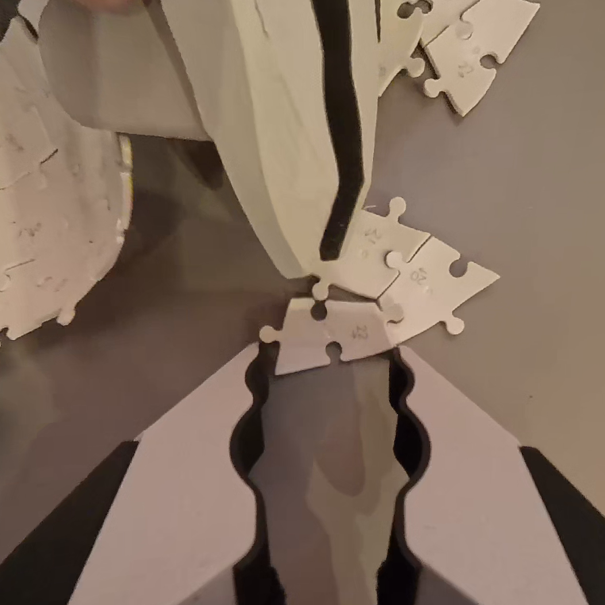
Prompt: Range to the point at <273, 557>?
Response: Approximately 14.3 cm.

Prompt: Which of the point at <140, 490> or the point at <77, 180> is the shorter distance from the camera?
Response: The point at <140, 490>.

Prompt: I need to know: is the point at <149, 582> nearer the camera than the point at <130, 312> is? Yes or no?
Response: Yes.

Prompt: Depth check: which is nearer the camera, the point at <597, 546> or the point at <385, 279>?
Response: The point at <597, 546>.

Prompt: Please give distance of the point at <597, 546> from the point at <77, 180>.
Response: Approximately 16.3 cm.

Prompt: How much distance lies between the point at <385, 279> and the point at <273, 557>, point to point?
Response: Approximately 10.1 cm.

